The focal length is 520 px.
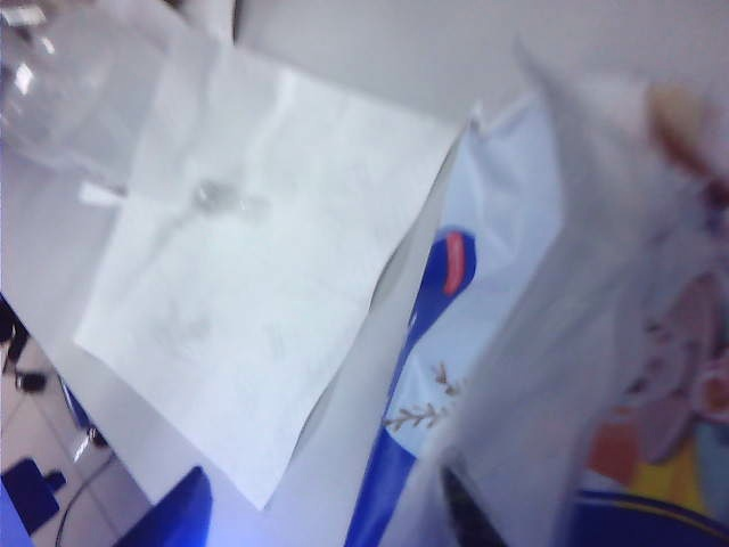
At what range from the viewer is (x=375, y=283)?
224mm

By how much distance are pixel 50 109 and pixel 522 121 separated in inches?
8.60

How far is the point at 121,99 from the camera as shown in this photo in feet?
0.846

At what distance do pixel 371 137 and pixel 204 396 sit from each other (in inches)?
5.82

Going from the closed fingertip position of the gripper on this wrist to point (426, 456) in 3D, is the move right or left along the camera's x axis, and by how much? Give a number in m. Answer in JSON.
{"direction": "right", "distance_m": 0.024}

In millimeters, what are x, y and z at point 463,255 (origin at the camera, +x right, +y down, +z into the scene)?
(30, -5, 168)

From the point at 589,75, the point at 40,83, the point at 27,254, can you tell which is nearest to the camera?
the point at 589,75

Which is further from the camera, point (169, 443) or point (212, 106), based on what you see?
point (212, 106)

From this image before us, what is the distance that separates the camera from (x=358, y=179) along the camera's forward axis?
0.800 ft

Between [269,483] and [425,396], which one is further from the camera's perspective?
[269,483]

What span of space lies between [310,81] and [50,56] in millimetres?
121

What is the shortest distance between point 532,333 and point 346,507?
0.116 meters

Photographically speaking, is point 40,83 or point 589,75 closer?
point 589,75

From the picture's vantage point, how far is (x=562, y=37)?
0.218 metres

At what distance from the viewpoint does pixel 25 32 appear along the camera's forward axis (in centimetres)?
23.9

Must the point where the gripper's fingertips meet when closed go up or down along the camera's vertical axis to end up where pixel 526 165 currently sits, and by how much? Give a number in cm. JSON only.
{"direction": "up", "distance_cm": 6.9}

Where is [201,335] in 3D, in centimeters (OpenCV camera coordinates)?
(-8.5, 3.2, 26.0)

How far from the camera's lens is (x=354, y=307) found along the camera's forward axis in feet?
0.741

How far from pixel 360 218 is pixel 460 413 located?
0.390 feet

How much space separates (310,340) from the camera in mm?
231

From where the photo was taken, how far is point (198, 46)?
1.031 ft

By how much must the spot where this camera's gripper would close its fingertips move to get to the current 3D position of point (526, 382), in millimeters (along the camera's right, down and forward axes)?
(49, -9, 37)

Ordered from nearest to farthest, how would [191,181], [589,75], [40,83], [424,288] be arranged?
[424,288]
[589,75]
[40,83]
[191,181]

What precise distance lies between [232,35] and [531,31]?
0.585 ft

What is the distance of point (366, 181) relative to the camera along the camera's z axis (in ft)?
0.792

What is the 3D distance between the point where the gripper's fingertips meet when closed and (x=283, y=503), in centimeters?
13.8

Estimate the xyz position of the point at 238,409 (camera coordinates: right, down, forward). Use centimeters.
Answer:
(-6.1, 6.3, 23.9)
